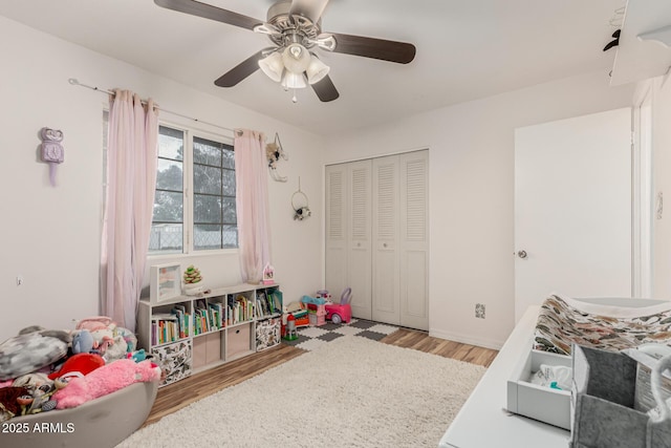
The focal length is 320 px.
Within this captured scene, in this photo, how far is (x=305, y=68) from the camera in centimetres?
182

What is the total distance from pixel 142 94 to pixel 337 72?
1616 mm

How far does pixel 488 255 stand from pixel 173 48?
3.21 m

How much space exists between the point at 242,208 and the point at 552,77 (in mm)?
3041

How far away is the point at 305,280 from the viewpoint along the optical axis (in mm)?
4141

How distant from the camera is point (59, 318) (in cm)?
215

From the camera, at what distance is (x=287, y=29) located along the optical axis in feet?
5.65

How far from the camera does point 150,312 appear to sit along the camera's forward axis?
2.36 m

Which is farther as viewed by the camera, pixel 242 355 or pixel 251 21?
pixel 242 355

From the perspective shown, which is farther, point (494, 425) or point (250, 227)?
point (250, 227)

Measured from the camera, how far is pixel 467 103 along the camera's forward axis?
3.24 meters

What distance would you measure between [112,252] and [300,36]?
1998mm

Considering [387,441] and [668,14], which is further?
[387,441]

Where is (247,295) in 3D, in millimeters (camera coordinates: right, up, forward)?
(-866, -705, 3133)

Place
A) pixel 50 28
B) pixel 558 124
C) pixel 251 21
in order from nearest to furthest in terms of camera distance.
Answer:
1. pixel 251 21
2. pixel 50 28
3. pixel 558 124

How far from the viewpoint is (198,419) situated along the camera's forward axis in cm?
190

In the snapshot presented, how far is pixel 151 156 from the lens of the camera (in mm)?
2568

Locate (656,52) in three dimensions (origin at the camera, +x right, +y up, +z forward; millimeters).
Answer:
(1127, 599, 1111)

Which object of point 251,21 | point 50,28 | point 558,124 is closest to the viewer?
point 251,21

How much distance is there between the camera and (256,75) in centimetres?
268

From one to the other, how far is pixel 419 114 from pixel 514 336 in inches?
113

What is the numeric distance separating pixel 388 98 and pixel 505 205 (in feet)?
5.03

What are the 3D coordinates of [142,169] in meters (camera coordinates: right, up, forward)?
(-1.53, 0.43, 2.51)
